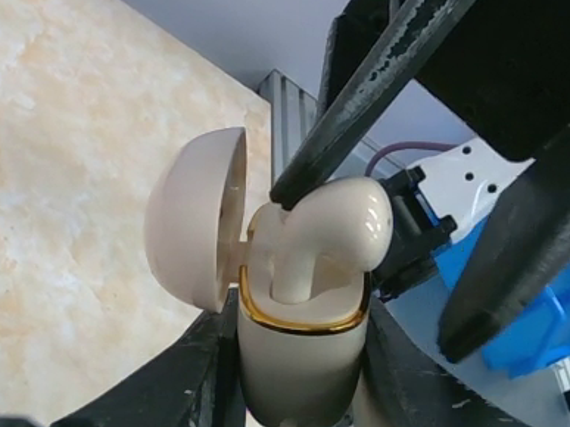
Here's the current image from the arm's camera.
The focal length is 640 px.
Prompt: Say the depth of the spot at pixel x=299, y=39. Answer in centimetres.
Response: 77.0

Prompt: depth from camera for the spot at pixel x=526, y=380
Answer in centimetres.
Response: 79.6

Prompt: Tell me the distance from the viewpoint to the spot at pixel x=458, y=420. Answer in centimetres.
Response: 7.7

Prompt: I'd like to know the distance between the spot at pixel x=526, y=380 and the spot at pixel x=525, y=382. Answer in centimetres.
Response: 0.9

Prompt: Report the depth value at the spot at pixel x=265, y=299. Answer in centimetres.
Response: 10.0

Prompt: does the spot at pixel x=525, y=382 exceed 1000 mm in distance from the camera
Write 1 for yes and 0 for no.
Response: 0

